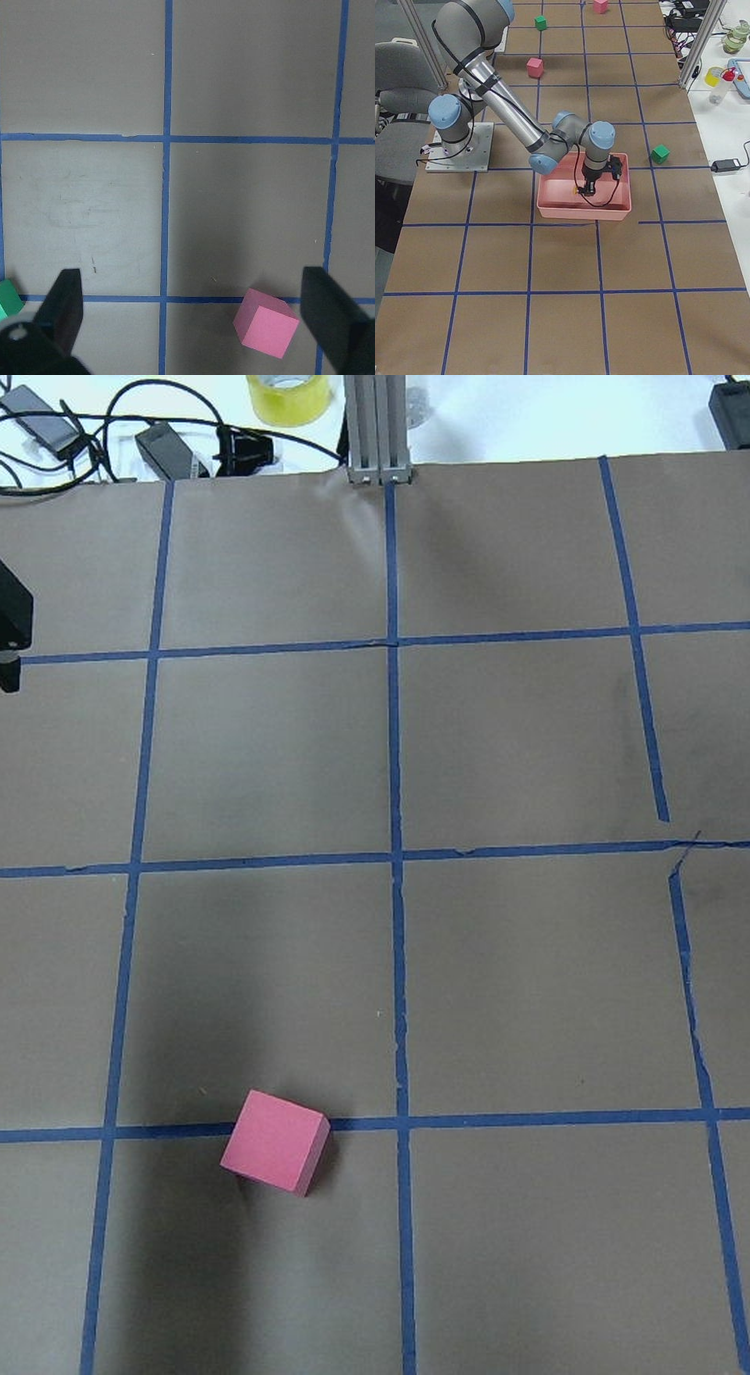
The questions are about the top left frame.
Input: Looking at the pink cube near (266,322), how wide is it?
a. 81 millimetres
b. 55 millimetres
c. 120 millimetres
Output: a.
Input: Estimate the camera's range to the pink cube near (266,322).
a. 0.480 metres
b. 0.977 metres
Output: a.
